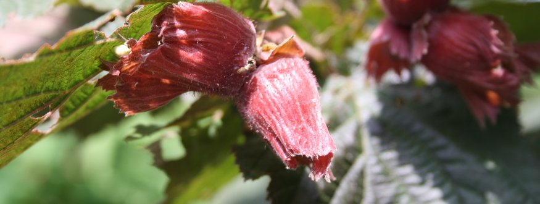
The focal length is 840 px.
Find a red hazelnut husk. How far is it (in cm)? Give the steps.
Position in the image: (288, 110)
Edge pixels: (267, 59), (316, 180)
Span in pixels = √((316 − 267)² + (180 − 59)²) = 131 px
True span ≈ 3.8 cm
Depth = focal length × true span ÷ span in pixels = 840 × 3.8 ÷ 131 = 24.4 cm
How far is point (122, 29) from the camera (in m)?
0.24
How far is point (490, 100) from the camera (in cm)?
32.0
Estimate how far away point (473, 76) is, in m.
0.30
